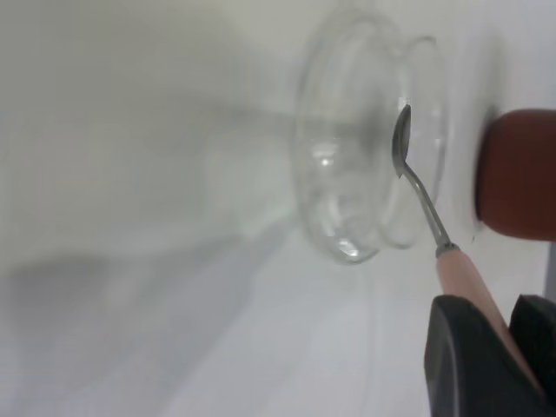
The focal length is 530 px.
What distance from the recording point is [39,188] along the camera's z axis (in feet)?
0.344

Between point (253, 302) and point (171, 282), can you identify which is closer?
point (171, 282)

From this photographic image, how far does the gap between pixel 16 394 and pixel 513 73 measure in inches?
17.51

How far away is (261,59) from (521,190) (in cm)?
25.2

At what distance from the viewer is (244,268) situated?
16.4cm

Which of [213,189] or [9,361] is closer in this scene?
[9,361]

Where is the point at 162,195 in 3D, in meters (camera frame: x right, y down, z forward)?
(-0.030, -0.005, 0.132)

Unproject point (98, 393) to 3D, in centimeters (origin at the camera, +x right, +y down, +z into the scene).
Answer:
(-4.3, 4.1, 12.4)

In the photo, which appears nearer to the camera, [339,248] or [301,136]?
[301,136]

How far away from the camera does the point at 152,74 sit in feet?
0.406

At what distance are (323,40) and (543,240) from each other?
26.7 cm

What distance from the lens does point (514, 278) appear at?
1.858ft

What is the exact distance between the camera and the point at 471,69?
338 millimetres

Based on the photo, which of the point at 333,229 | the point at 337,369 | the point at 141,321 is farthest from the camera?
the point at 337,369

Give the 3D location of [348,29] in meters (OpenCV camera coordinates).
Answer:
(0.024, -0.069, 0.197)

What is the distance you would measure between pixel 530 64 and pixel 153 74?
473mm

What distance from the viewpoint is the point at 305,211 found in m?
0.189

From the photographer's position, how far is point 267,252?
0.570 feet

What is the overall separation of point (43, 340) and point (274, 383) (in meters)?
0.096

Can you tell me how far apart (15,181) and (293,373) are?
12.9cm

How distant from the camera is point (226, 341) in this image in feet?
0.531

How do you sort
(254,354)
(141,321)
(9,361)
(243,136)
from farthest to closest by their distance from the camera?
1. (254,354)
2. (243,136)
3. (141,321)
4. (9,361)

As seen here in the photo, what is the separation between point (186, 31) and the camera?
0.131 meters
